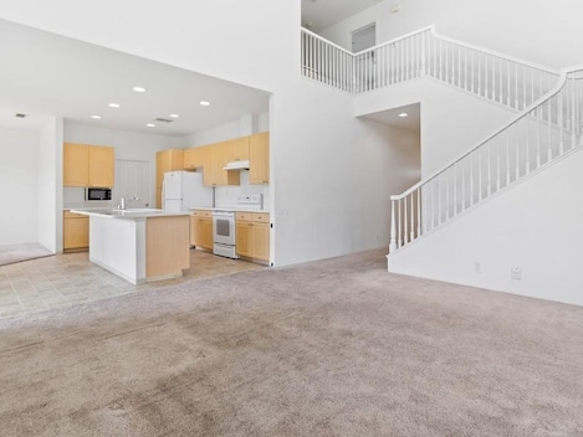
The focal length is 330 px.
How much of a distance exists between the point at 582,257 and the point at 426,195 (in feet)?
7.41

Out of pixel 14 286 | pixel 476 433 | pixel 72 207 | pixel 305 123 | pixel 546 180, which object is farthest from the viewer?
pixel 72 207

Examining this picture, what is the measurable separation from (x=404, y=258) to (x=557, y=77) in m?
3.52

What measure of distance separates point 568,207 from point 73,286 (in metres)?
5.92

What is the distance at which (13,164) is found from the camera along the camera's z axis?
8.01 meters

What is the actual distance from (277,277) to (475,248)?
266 centimetres

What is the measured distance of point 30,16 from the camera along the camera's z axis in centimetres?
318

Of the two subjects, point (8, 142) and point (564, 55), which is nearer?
point (564, 55)

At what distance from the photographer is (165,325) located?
299 cm

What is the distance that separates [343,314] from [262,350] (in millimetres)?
1025

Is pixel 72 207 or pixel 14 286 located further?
pixel 72 207

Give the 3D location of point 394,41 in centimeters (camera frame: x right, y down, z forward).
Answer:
(192, -328, 580)

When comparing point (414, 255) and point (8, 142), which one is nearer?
point (414, 255)

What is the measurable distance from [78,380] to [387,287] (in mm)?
3223

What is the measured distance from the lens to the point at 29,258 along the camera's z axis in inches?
247

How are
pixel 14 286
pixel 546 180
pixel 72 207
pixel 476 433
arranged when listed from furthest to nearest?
1. pixel 72 207
2. pixel 14 286
3. pixel 546 180
4. pixel 476 433

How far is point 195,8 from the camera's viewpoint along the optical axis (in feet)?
13.8

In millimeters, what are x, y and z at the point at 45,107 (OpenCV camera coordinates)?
(-4427, -2029, 6072)

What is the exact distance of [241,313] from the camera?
3.28m

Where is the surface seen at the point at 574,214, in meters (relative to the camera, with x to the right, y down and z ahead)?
(3.04, -0.05, 3.33)

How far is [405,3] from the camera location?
278 inches

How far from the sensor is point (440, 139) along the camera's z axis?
5284 mm

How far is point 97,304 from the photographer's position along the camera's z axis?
11.8 ft
